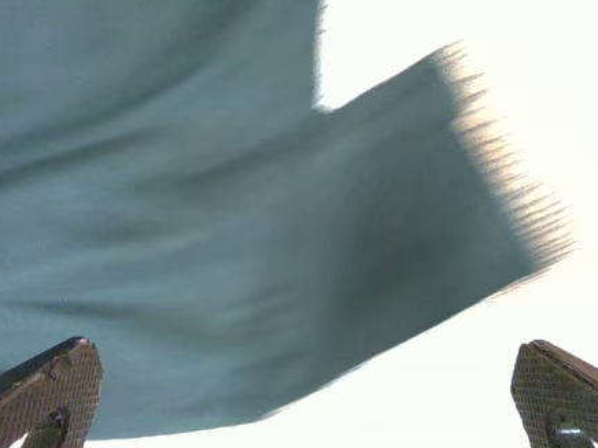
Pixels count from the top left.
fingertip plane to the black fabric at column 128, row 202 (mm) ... 168
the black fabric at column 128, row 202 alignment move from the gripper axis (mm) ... left 107 / down 40
